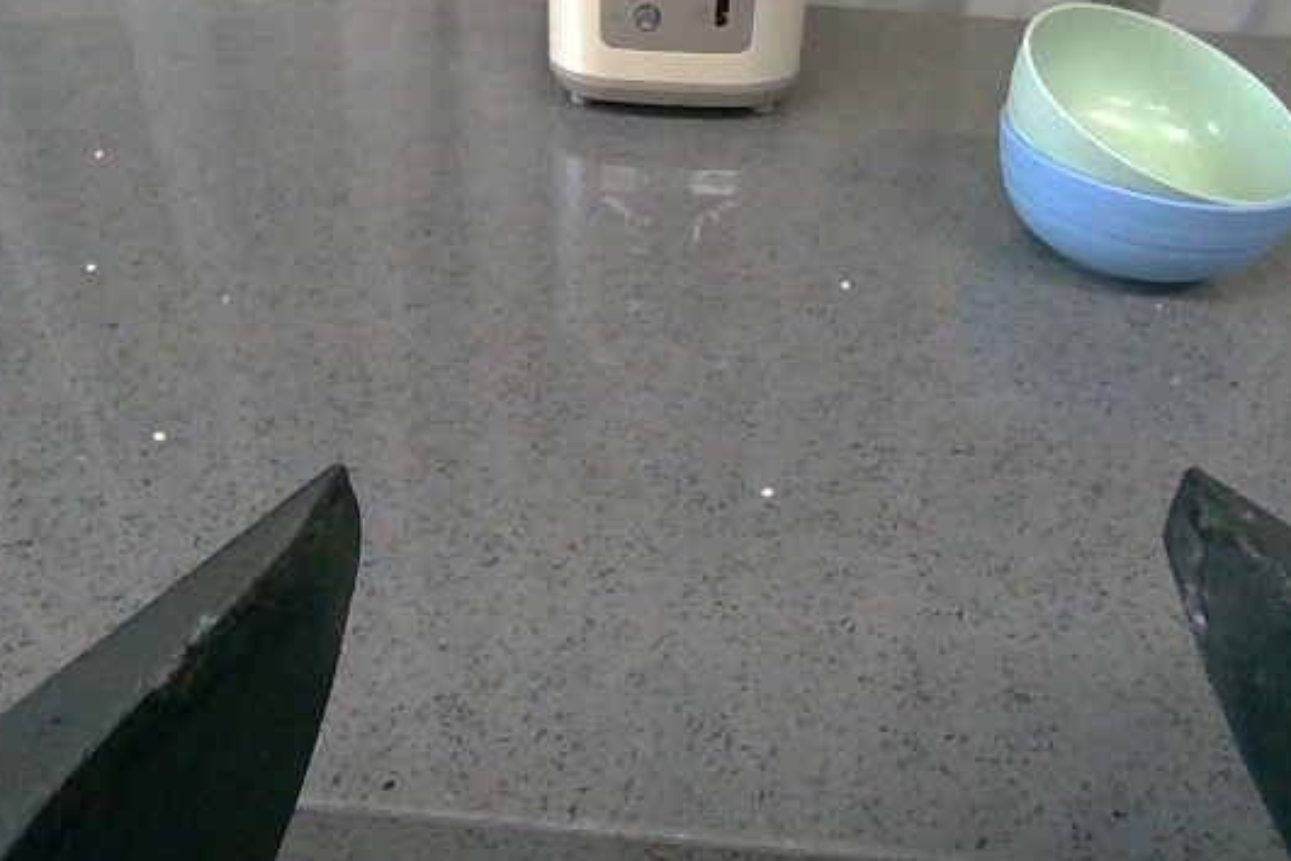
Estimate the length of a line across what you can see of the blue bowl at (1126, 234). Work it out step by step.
Physical size ≈ 11.4 cm
Opposite edges: (1004, 186), (1289, 232)
Apparent size = sqrt((1289 - 1004)^2 + (232 - 186)^2) = 289 px
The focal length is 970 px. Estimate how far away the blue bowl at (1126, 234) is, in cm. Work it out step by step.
Depth = focal length * physical size / apparent size = 970 * 11.4 / 289 = 38.3 cm
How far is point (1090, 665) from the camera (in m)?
0.259
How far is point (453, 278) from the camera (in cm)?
41.4
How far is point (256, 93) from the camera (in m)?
0.587
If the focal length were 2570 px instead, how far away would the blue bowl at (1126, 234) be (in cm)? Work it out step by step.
Depth = focal length * physical size / apparent size = 2570 * 11.4 / 289 = 101.4 cm
